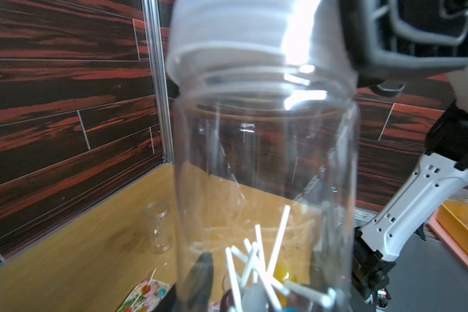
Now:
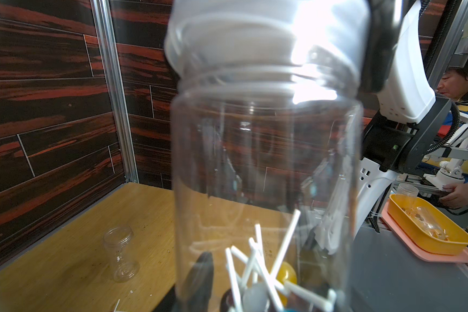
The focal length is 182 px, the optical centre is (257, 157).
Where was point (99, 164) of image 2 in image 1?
[141, 143]
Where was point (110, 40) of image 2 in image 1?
[155, 24]
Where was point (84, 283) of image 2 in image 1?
[127, 249]
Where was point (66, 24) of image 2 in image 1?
[118, 9]
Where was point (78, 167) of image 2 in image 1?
[124, 144]
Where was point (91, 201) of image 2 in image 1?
[133, 177]
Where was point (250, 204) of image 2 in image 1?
moved
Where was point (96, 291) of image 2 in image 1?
[136, 257]
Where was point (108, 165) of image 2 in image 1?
[149, 145]
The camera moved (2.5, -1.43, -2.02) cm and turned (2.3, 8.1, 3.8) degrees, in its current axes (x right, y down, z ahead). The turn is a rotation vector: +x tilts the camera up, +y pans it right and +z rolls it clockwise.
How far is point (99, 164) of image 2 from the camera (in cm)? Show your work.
Same point in image 1: (141, 143)
Lens distortion: small
Without the rotation = (141, 143) rotated by (-2.3, -8.1, -3.8) degrees = (101, 159)
Shift in y = 159 - 164 = -5 px, too small to triangulate
Estimated depth ~ 65.2 cm
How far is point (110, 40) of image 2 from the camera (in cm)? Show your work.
Same point in image 1: (155, 24)
Lens distortion: small, but non-square pixels can throw off triangulation
Estimated depth ~ 60.6 cm
